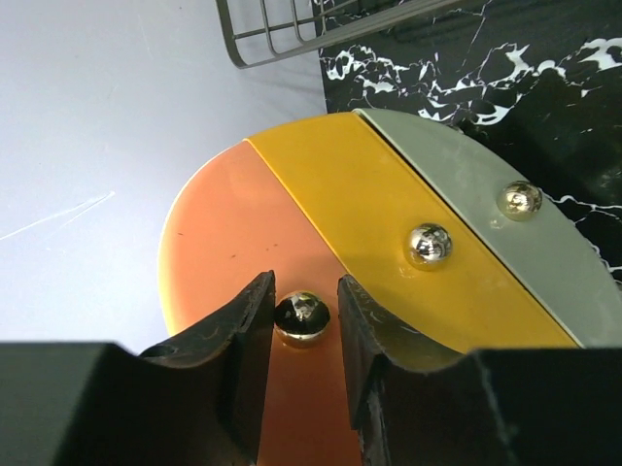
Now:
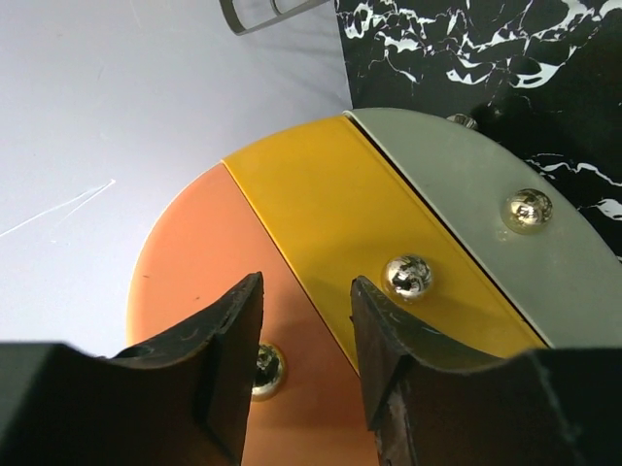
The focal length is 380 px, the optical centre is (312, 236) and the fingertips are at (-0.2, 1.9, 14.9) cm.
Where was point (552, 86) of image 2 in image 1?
[505, 124]
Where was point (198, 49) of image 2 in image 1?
[201, 78]
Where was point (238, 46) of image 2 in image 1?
[235, 78]
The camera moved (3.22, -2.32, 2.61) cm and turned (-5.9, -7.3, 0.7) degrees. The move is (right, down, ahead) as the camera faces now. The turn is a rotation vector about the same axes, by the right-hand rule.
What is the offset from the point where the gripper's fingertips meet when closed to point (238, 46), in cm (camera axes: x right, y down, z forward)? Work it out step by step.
Match in image 1: (235, 78)
Lens distortion: small
Corrected for the turn = (235, 78) rotated by (5.9, 7.3, -0.7) degrees = (280, 34)
Shift in x = 280 - 238 = 42 px
Pixels from centre = 280 - 312 = -32 px
Depth = (focal length * move right - pixels from centre * move ahead) / shift = (380 * 3.22 - (-32) * 2.61) / 42 = (1223.6 - (-83.52)) / 42 = 1307.12 / 42 = 31.1 cm
Right of the camera ~ -6.1 cm
Down from the camera ~ -15.8 cm
Offset = (right, down, depth) - fingertips = (-6.1, -15.8, 31.1) - (-0.2, 1.9, 14.9) = (-5.9, -17.7, 16.2) cm
Is that point where the fingertips would close? no
